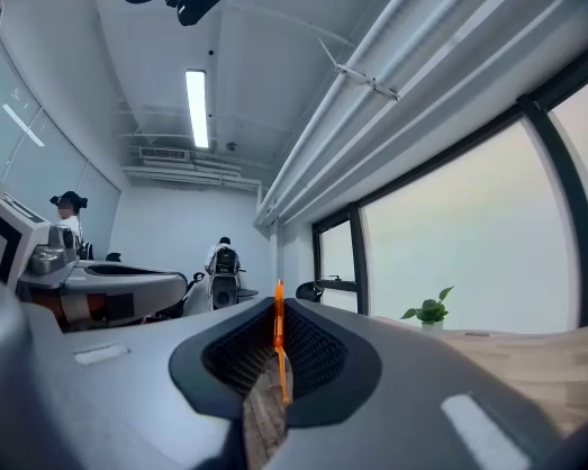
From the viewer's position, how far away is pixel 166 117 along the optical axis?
181.6 cm

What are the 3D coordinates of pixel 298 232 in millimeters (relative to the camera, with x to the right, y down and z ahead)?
(66, -40, 2466)

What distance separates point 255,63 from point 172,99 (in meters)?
1.289

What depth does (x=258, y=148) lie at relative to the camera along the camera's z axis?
9.028 ft

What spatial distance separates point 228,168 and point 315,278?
2433 millimetres

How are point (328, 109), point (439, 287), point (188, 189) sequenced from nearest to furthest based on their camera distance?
1. point (328, 109)
2. point (439, 287)
3. point (188, 189)

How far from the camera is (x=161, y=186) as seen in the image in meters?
2.720

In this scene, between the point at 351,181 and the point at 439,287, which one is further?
the point at 351,181

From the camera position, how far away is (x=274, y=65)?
4.381ft

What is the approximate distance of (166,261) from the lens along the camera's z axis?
256.1cm

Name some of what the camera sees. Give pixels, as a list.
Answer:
- stick (279, 322)

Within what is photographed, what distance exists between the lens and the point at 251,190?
11.105 feet

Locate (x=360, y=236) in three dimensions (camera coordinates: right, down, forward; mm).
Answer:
(673, 23, 1674)

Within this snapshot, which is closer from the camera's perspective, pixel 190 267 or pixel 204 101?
pixel 204 101

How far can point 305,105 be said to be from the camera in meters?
1.887

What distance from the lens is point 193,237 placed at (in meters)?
2.806

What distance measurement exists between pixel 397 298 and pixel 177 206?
358.3 cm

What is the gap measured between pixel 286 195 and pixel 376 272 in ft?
4.269
